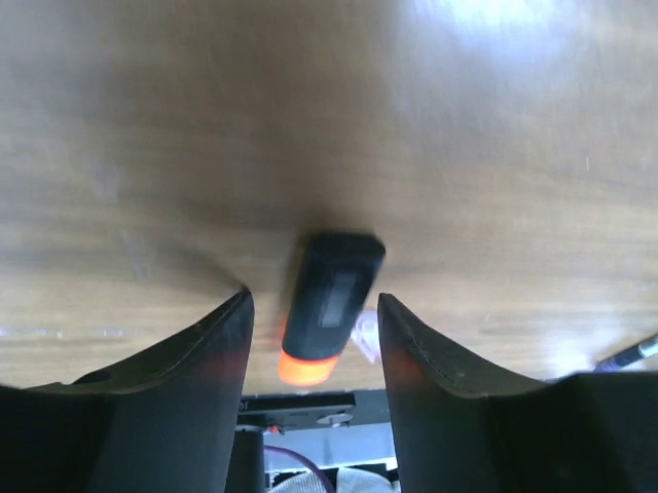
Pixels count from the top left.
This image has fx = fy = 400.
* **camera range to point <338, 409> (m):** 0.322
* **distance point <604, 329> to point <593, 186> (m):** 0.168
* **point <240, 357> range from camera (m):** 0.123
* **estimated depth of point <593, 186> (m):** 0.121
